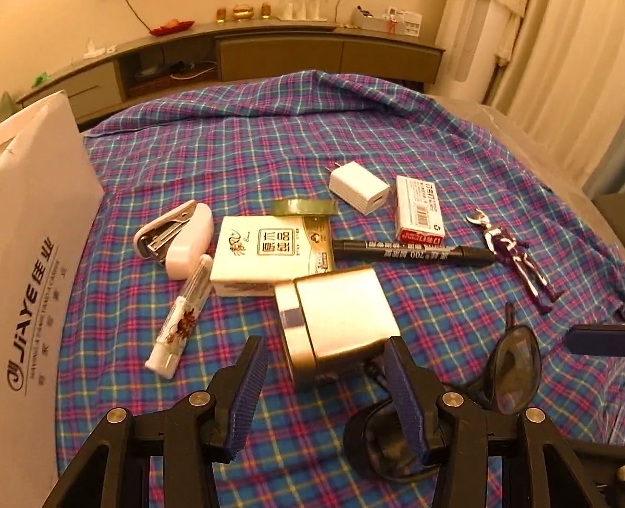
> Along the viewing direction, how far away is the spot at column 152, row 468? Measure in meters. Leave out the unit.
0.11
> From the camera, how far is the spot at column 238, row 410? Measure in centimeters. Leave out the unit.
7
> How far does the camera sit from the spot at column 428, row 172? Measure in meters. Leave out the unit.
0.28
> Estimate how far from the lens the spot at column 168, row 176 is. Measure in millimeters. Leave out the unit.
252
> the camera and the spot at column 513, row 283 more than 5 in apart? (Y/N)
Y
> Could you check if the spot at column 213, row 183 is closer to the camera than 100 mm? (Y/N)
N
